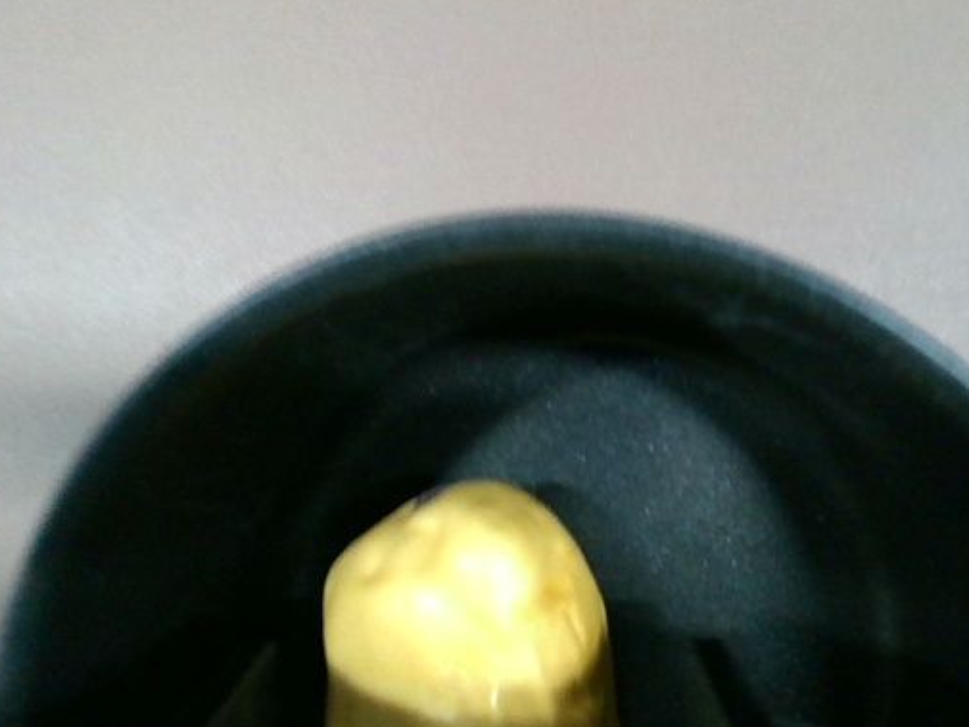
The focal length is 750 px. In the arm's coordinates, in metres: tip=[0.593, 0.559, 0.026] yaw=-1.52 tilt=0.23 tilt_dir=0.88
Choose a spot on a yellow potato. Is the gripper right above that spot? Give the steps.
Yellow potato: pixel (472, 633)
Where the gripper would land: (483, 658)
Offset right in the image: about 0.006 m
Offset up in the image: about 0.015 m
Image right, in the arm's axes = (cos(yaw), sin(yaw)) = (cos(-1.52), sin(-1.52)) = (0.051, -0.999)
Image up, in the arm's axes = (-sin(yaw), cos(yaw)) = (0.999, 0.051)
Move = offset right * image right + offset up * image up = 0.006 * (0.051, -0.999) + 0.015 * (0.999, 0.051) = (0.015, -0.005) m
Goal = tip + move = (0.593, 0.559) + (0.015, -0.005) = (0.608, 0.554) m
Length of the move = sqrt(0.015^2 + (-0.005)^2) = 0.016 m
Lined up (within 0.02 m)? 0.016 < 0.02, so yes
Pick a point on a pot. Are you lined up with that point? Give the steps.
Pot: pixel (833, 503)
Where the gripper would land: (483, 658)
Offset right in the image: about 0.079 m
Offset up in the image: about 0.032 m
Image right, in the arm's axes = (cos(yaw), sin(yaw)) = (cos(-1.52), sin(-1.52)) = (0.051, -0.999)
Image up, in the arm's axes = (-sin(yaw), cos(yaw)) = (0.999, 0.051)
Move = offset right * image right + offset up * image up = 0.079 * (0.051, -0.999) + 0.032 * (0.999, 0.051) = (0.036, -0.077) m
Goal = tip + move = (0.593, 0.559) + (0.036, -0.077) = (0.629, 0.482) m
Length of the move = sqrt(0.036^2 + (-0.077)^2) = 0.085 m
Lined up (within 0.02 m)? 0.085 >= 0.02, so no
